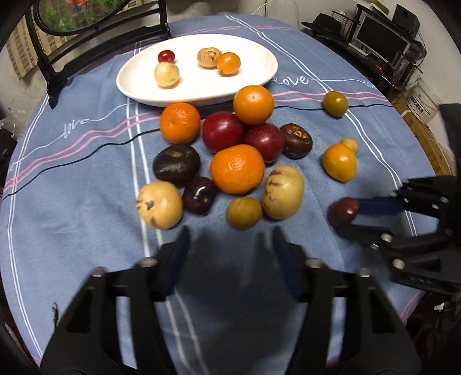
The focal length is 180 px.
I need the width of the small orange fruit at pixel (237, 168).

Approximately 0.04 meters

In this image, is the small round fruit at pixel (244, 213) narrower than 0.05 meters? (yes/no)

Yes

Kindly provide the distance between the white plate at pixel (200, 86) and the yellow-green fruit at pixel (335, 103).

Approximately 0.19 meters

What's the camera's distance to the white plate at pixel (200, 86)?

Approximately 0.22 meters

